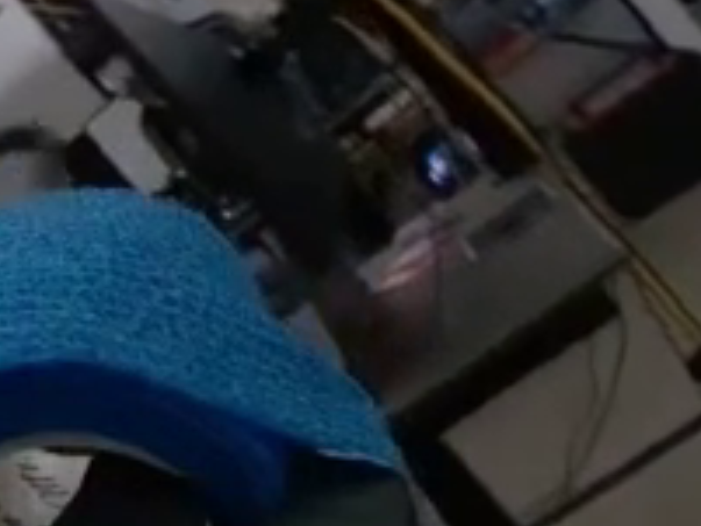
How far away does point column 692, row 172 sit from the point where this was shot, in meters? 3.971m
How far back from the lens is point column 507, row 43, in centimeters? 514.2cm
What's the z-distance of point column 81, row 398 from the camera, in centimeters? 8.5cm
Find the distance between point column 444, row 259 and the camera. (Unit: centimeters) 140.8cm
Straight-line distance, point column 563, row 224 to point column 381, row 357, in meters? 0.235m
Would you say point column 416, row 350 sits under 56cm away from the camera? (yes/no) no
